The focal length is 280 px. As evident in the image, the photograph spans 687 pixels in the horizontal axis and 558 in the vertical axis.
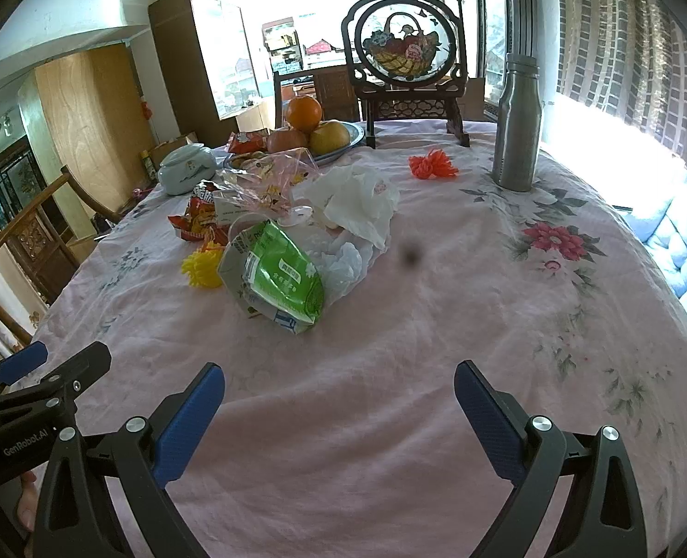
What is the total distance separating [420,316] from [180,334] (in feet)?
0.737

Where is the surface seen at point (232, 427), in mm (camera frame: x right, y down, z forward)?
(-79, 105, 172)

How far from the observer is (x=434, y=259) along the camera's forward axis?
0.270m

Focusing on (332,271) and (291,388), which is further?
(332,271)

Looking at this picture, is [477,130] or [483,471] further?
[477,130]

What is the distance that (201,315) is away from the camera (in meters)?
0.258

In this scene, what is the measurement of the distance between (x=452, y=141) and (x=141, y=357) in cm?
66.1

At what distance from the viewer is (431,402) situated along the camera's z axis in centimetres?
17.1

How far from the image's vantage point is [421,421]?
0.531 ft

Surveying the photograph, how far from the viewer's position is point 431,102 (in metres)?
0.512

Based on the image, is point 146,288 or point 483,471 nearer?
point 483,471

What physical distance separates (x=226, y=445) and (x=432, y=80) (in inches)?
26.79

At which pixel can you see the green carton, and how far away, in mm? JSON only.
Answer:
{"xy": [274, 277], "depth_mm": 203}

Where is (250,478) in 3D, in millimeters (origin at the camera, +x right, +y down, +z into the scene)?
(-60, 130, 145)

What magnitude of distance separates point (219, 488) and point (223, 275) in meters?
0.171

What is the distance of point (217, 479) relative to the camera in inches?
5.63

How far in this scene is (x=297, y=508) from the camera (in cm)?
12.8

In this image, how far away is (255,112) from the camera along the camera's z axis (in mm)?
2325
